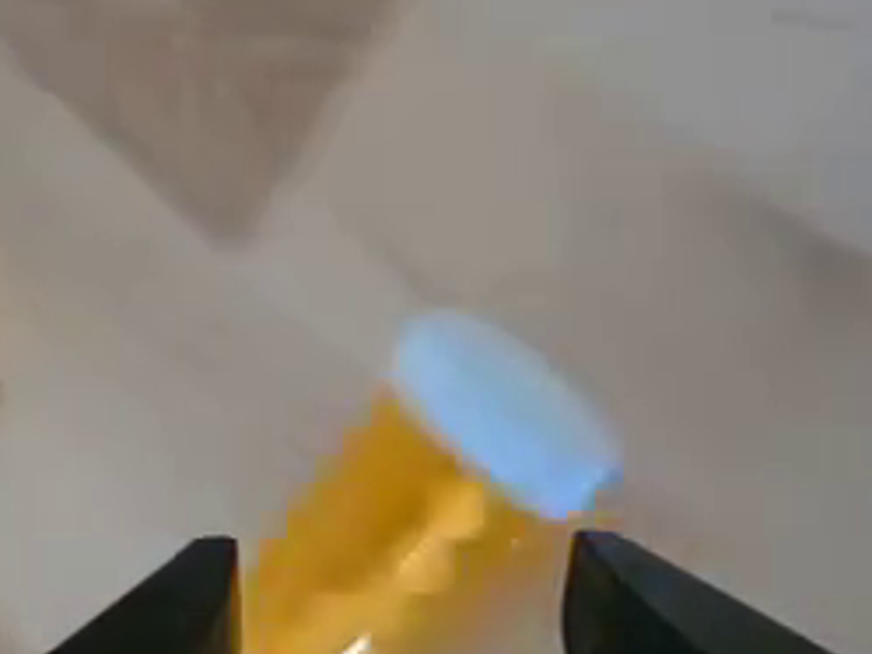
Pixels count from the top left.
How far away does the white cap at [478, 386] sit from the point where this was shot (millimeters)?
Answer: Approximately 138 mm.
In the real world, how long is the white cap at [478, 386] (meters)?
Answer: I'd guess 0.032 m.
